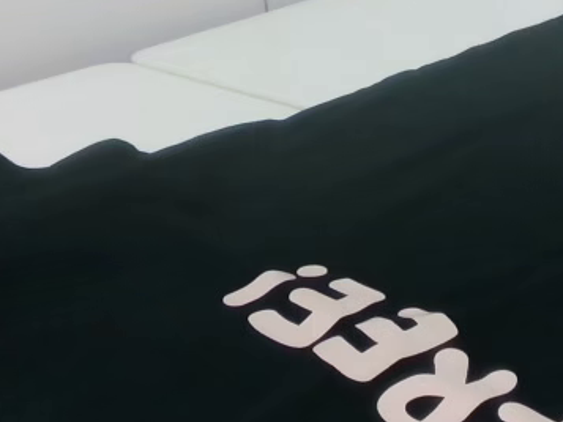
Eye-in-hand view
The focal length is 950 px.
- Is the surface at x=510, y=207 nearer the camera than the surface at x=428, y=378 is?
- No
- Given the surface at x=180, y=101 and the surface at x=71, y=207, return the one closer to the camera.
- The surface at x=71, y=207
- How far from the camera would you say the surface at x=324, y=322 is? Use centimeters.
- 39cm
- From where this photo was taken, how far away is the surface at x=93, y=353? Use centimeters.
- 39cm
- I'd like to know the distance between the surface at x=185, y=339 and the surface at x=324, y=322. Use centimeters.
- 6cm
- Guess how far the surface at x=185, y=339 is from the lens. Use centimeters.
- 39cm
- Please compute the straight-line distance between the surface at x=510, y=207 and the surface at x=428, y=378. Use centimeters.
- 15cm
